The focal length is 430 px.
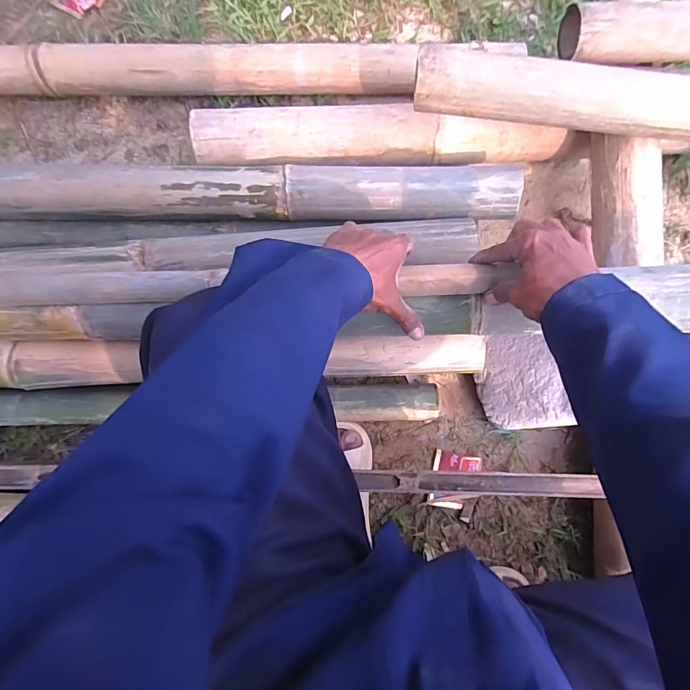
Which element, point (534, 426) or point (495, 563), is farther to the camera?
point (495, 563)

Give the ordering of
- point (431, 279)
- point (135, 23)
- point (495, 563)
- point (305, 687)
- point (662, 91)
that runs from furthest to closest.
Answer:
point (135, 23)
point (495, 563)
point (662, 91)
point (431, 279)
point (305, 687)

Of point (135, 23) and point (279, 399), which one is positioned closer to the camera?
point (279, 399)

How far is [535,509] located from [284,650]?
46.6 cm

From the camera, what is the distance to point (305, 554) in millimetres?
372

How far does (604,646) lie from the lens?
1.294 feet

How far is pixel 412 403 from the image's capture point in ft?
2.088

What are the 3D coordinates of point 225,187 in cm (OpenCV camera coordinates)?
(-15.5, -20.7, 59.6)

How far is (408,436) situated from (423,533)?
153 mm

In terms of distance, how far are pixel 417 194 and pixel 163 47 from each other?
1.473 ft

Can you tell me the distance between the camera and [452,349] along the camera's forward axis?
57.7 cm

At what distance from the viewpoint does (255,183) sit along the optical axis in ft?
1.955

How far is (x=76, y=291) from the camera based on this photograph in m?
0.511

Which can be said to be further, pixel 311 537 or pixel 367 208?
pixel 367 208

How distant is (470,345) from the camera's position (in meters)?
0.571

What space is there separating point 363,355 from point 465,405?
211mm

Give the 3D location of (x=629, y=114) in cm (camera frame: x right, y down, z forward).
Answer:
(35.5, -28.6, 51.8)

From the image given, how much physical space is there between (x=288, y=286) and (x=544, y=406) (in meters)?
0.394

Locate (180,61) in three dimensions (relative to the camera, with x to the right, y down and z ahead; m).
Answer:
(-0.244, -0.426, 0.691)

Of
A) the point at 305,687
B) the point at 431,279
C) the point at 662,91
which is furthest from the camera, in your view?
the point at 662,91

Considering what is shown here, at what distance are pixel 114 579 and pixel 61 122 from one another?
835 millimetres

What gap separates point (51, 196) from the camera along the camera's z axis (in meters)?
0.621

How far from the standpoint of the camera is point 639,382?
29.0cm
